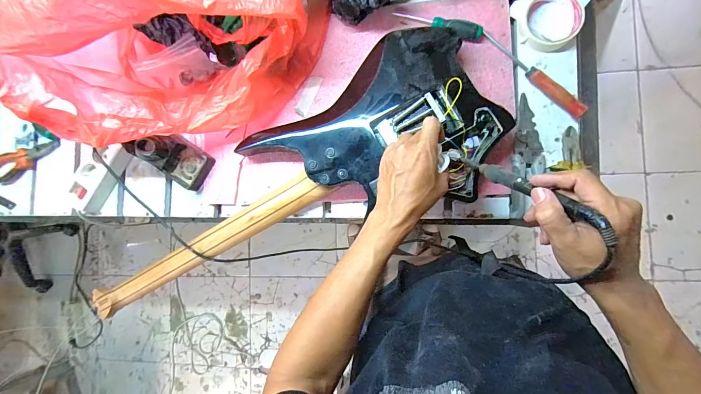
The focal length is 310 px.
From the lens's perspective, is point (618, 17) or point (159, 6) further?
point (618, 17)

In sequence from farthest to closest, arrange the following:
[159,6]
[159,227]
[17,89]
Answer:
[159,227], [17,89], [159,6]

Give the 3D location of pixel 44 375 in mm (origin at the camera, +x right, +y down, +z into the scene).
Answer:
(-1282, 748, 1314)

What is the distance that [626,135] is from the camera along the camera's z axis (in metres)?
1.159

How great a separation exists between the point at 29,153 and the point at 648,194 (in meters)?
1.786

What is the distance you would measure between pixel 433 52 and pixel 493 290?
1.131 feet

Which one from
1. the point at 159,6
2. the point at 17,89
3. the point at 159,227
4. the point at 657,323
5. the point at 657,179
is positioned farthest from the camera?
the point at 159,227

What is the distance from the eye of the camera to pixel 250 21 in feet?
1.522

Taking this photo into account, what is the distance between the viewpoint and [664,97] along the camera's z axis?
1126 mm

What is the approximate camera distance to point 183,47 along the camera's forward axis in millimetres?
483

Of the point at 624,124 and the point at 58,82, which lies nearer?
the point at 58,82

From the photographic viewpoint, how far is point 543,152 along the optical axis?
0.501m

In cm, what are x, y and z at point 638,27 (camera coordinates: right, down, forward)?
(104.1, -61.3, 113.5)

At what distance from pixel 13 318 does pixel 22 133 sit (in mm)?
1510

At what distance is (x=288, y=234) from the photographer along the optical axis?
4.530ft

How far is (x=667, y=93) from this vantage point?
1.124 meters

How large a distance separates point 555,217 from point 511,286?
122mm

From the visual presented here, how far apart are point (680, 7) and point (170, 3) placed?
158.5 cm

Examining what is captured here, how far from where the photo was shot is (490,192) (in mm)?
510

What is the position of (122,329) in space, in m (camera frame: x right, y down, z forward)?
(-1.014, 0.589, 1.397)

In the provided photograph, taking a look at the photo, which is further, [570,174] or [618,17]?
[618,17]

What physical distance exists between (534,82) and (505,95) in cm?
4.7

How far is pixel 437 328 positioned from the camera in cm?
29.2
